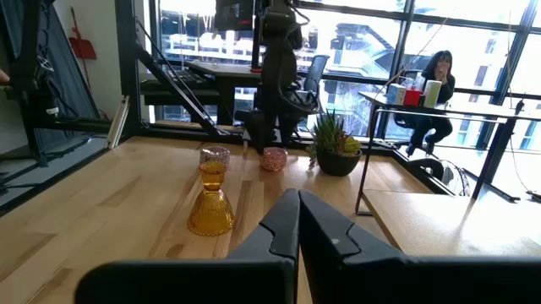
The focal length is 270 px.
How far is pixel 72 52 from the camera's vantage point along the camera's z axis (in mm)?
2543

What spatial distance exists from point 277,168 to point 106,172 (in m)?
0.35

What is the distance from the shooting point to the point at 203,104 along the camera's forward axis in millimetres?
1209

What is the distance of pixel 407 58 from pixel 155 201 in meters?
3.84

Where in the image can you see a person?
(447, 83)

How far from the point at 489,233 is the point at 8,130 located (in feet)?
11.43

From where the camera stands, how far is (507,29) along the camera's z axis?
3.43 metres

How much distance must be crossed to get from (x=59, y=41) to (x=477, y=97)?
4.76 m

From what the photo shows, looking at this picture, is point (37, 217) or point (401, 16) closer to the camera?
point (37, 217)

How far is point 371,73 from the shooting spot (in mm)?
3527

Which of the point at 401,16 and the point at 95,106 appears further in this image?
the point at 401,16

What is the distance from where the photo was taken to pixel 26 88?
0.67m

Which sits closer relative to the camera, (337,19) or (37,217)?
(37,217)

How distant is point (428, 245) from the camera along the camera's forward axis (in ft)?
1.10

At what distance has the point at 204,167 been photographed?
15.05 inches

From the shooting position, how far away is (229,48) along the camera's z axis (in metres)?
3.24

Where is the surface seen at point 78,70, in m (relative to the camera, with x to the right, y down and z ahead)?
(-1.903, -0.800, 2.624)

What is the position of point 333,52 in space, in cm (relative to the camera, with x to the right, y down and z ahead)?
(74.8, -127.7, 347.6)
